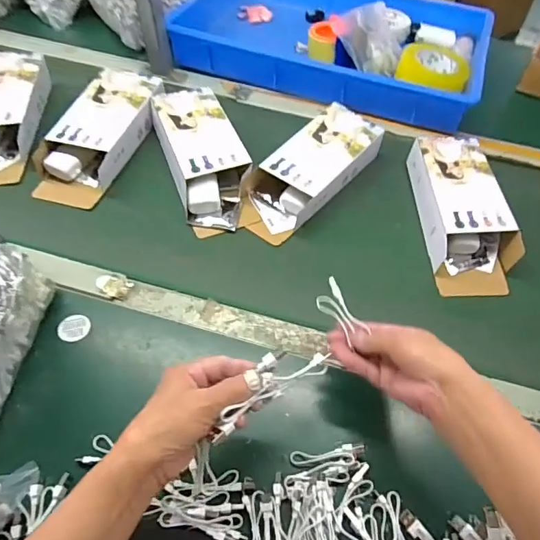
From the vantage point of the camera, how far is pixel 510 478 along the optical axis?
11.96 inches

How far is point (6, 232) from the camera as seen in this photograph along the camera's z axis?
22.81 inches

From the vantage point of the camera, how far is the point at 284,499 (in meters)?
0.408

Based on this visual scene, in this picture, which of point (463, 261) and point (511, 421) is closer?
point (511, 421)

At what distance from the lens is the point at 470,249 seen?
0.589 meters

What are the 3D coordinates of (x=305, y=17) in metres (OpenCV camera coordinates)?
(0.079, -0.526, 0.966)

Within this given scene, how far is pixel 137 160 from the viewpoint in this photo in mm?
709

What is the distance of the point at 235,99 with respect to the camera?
2.628 ft

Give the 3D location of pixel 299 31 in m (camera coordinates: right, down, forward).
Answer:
(0.064, -0.482, 0.935)

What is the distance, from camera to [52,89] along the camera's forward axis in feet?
2.635

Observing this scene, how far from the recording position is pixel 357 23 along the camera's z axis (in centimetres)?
81.7

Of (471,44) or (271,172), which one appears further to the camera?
(471,44)

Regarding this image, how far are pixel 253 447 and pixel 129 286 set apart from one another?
25.6cm

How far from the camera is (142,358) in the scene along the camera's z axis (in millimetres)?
509

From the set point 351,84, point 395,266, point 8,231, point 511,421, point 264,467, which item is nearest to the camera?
point 511,421

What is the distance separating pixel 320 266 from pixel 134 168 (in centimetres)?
31.8

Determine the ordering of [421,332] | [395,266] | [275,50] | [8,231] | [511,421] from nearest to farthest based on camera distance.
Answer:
[511,421]
[421,332]
[8,231]
[395,266]
[275,50]

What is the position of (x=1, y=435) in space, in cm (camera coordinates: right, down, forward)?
(-26.6, 16.7, 45.4)

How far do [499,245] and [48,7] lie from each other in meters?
0.932

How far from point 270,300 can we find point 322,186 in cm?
17.4

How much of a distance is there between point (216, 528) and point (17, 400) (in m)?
0.250

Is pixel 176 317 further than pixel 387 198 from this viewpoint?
No

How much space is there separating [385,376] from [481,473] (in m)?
0.114
